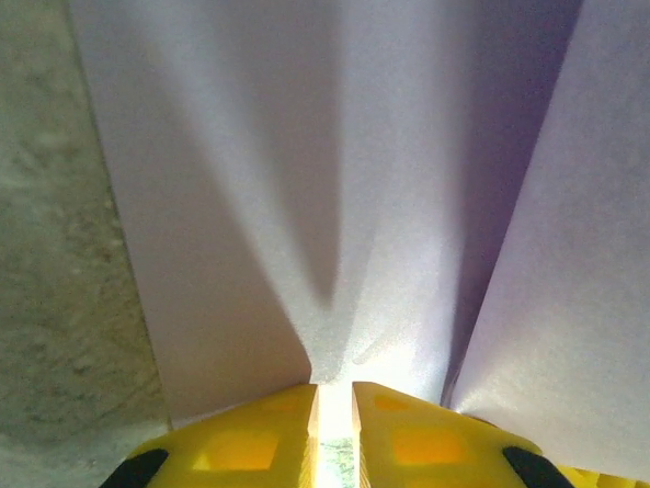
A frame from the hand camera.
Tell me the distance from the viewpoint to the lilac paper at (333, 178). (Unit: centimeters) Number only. 6.0
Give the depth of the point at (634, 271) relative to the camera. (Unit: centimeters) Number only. 7.0
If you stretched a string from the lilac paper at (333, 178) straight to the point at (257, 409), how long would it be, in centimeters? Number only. 4.3
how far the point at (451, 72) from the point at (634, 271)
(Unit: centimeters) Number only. 4.4
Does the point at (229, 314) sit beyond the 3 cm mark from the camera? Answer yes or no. yes
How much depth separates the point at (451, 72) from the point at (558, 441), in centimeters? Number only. 3.6
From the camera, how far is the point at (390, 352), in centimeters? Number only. 10.7
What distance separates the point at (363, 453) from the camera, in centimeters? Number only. 6.4
